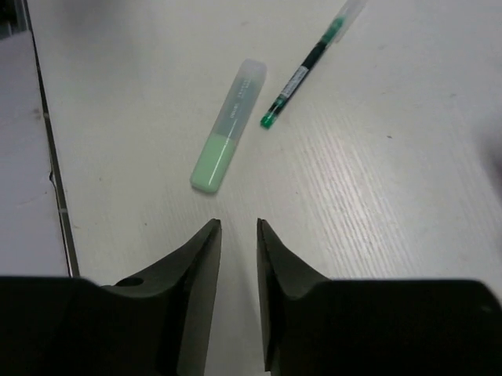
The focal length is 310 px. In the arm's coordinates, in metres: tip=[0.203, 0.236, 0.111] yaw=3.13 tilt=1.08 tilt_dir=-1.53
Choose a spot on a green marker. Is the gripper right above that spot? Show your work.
Green marker: at (323, 43)
Going straight down, the gripper lands at: (257, 236)
Error right in the picture ≈ 0.058 m
Error up in the picture ≈ 0.163 m
Picture right, in the arm's axes = (cos(yaw), sin(yaw)) = (cos(3.13), sin(3.13)) = (-1.000, 0.012)
Picture up, in the arm's axes = (-sin(yaw), cos(yaw)) = (-0.012, -1.000)
Move = error right × picture right + error up × picture up = 0.058 × (-1.000, 0.012) + 0.163 × (-0.012, -1.000) = (-0.060, -0.162) m
Target = tip + move = (0.203, 0.236) + (-0.060, -0.162) = (0.143, 0.074) m
Length of the move = √((-0.060)² + (-0.162)²) = 0.173 m
Lined up (within 0.02 m)? 0.173 ≥ 0.02, so no
